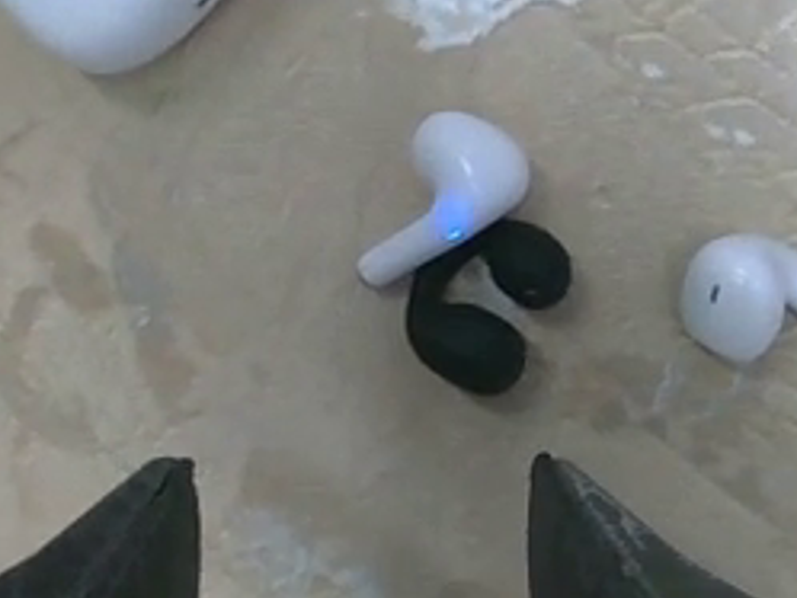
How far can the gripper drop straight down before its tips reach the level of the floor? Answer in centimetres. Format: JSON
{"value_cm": 5.3}

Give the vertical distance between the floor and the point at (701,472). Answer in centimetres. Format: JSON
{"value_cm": 0.0}

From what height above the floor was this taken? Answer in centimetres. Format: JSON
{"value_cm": 19.4}

